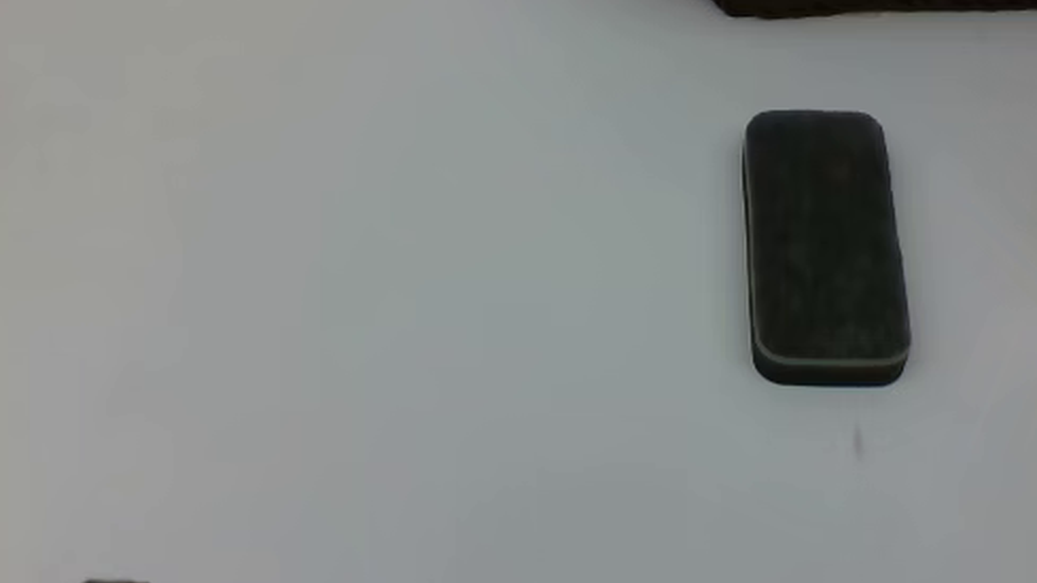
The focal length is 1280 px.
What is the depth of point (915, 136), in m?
0.485
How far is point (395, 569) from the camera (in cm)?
39.2
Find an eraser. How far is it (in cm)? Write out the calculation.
Position in the image: (828, 274)
Endpoints: (748, 252), (898, 244)
Span in pixels = sqrt((898 - 748)**2 + (252 - 244)**2) = 150 px
True span ~ 5.1 cm
Depth = focal length * true span / span in pixels = 1280 * 5.1 / 150 = 43.5 cm
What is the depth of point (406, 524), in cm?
40.1
